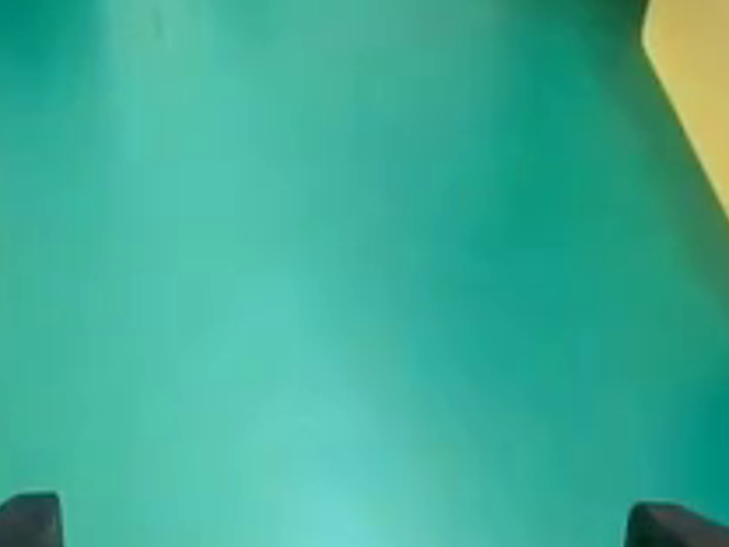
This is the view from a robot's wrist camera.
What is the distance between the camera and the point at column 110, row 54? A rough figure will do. around 36 centimeters
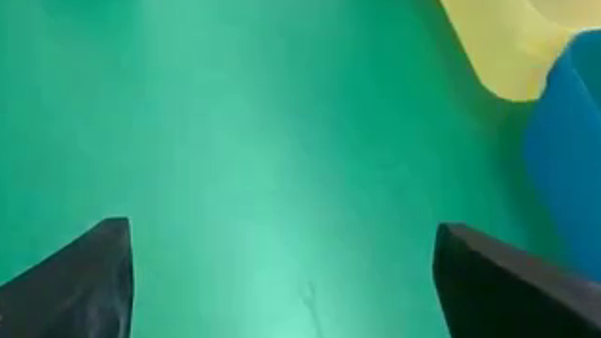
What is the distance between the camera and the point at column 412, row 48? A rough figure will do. around 36 centimeters
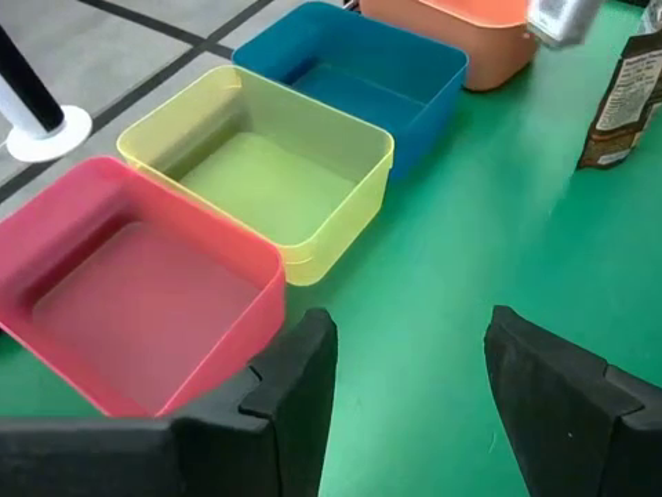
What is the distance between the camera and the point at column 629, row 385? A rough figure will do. around 6 centimeters
